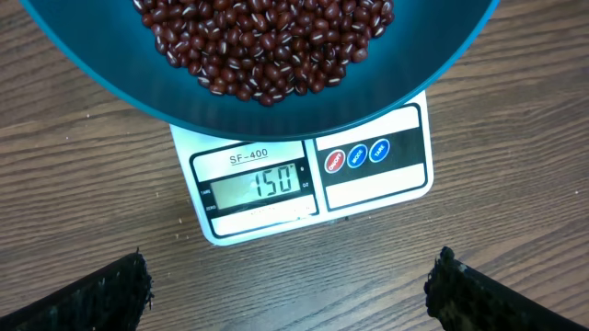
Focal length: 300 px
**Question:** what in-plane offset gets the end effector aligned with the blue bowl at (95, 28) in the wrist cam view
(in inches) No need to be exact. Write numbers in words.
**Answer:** left: three inches; up: three inches

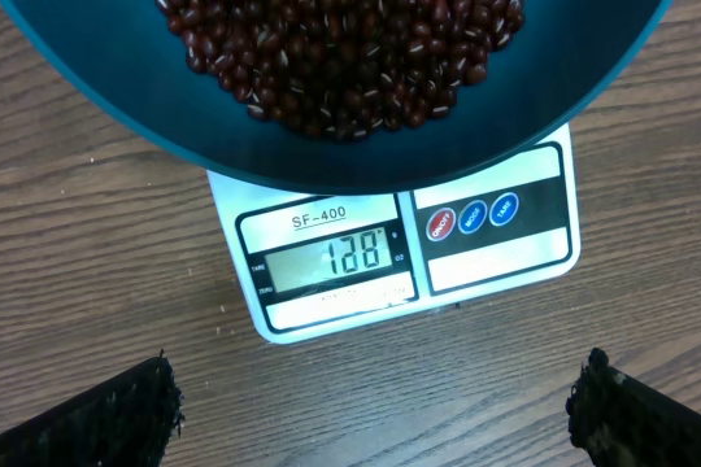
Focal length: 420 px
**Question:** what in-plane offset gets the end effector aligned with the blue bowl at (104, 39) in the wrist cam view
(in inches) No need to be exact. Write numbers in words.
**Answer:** left: three inches; up: three inches

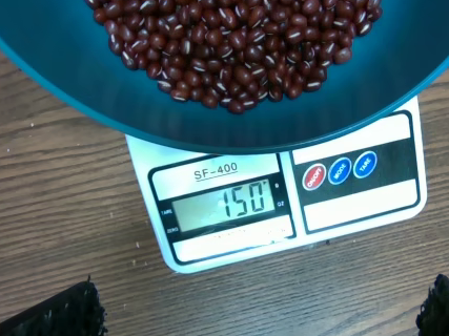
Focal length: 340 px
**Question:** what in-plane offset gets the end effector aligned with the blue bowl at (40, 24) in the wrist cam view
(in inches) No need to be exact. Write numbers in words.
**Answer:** left: three inches; up: three inches

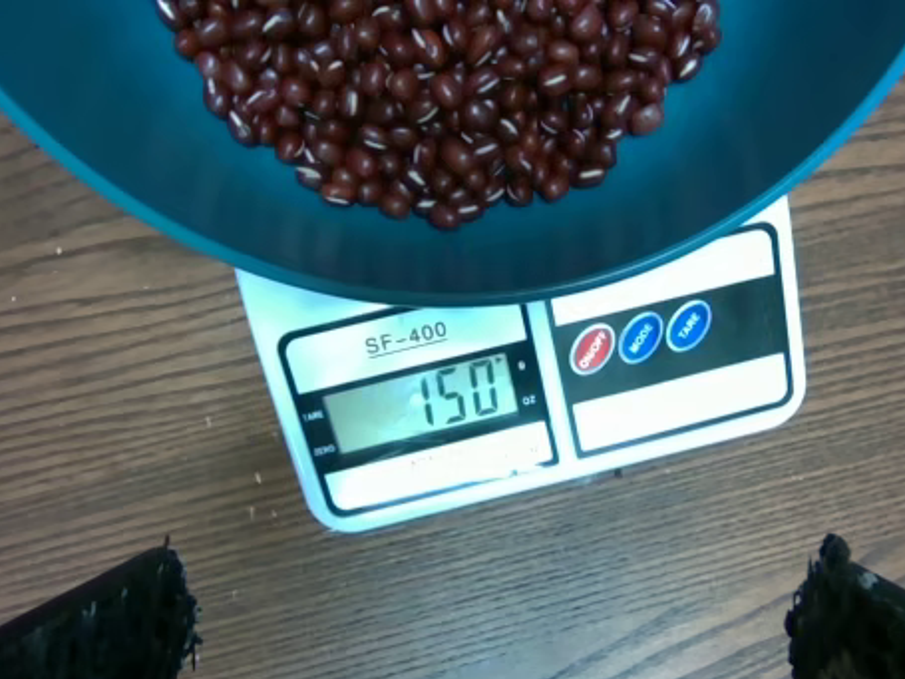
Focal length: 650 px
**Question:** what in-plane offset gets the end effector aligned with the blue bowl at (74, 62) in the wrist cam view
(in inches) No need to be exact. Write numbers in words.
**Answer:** left: three inches; up: three inches

